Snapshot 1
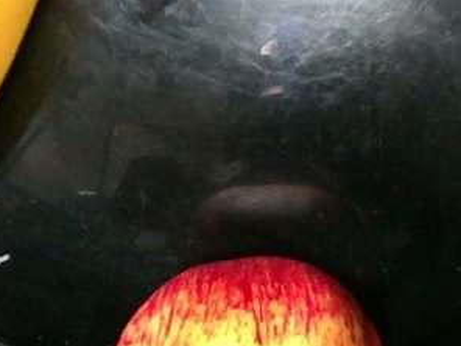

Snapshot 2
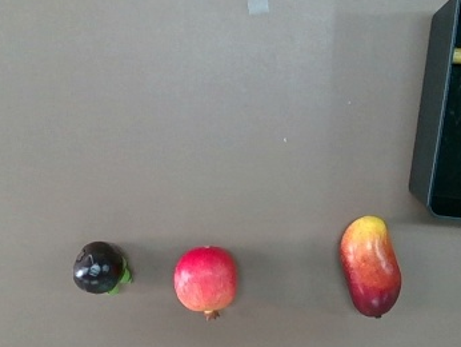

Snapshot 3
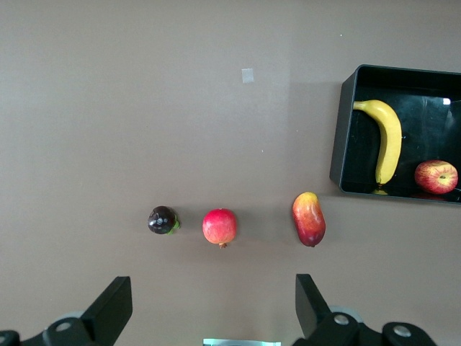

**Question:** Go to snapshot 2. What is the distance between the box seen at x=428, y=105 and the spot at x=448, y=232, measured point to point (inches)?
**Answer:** 6.5 in

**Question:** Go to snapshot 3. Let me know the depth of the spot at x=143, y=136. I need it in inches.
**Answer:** 25.0 in

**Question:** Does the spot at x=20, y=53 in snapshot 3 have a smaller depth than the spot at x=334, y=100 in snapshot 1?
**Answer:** No

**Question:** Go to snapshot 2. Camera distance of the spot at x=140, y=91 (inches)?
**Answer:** 24.8 in

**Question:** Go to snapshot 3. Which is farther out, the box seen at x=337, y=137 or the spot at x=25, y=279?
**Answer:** The spot at x=25, y=279

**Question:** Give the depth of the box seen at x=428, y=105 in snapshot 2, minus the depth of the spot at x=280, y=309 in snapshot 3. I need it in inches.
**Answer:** -3.7 in

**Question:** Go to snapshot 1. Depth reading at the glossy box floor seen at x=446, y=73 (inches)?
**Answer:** 5.6 in

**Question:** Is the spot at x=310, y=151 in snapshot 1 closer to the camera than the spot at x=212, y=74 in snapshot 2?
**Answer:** Yes

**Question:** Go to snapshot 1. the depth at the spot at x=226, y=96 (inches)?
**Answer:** 6.0 in

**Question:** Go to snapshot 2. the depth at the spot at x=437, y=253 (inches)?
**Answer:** 25.3 in

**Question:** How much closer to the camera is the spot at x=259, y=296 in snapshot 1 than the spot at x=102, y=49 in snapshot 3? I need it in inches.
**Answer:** 19.0 in

